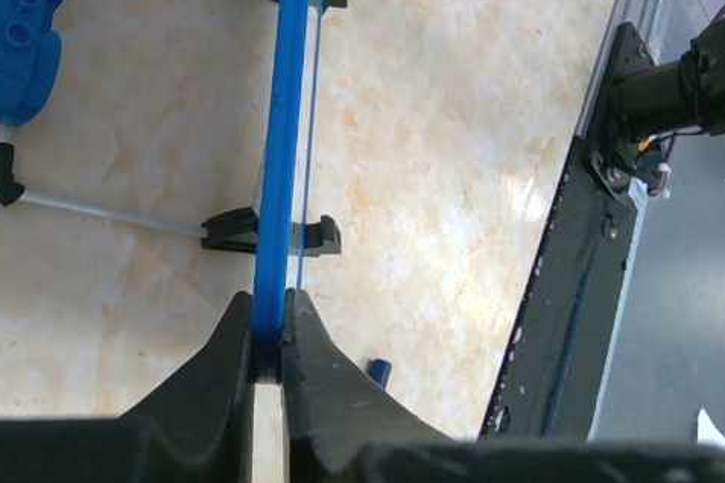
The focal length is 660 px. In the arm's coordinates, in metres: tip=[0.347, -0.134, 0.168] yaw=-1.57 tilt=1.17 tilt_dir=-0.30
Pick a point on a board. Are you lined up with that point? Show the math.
Board: pixel (283, 116)
Going straight down, the gripper lands at: (54, 330)
Gap right in the picture ≈ -0.018 m (measured in the arm's xy plane; from this camera angle, the point appears right of the landing spot)
Gap up in the picture ≈ 0.033 m
Picture right, in the arm's axes = (cos(yaw), sin(yaw)) = (cos(-1.57), sin(-1.57)) = (0.001, -1.000)
Picture up, in the arm's axes = (-sin(yaw), cos(yaw)) = (1.000, 0.001)
Move = gap right * picture right + gap up * picture up = -0.018 * (0.001, -1.000) + 0.033 * (1.000, 0.001) = (0.033, 0.018) m
Goal = tip + move = (0.347, -0.134) + (0.033, 0.018) = (0.380, -0.116) m
Distance to move = sqrt(0.033^2 + 0.018^2) = 0.038 m
Lined up (within 0.02 m)? 0.038 >= 0.02, so no
